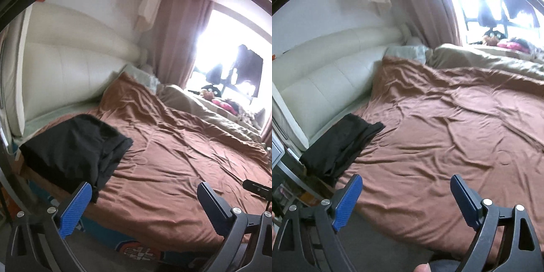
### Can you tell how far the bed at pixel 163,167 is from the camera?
45.5 centimetres

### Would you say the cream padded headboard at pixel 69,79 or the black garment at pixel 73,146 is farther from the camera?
The cream padded headboard

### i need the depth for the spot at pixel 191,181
41.3 centimetres

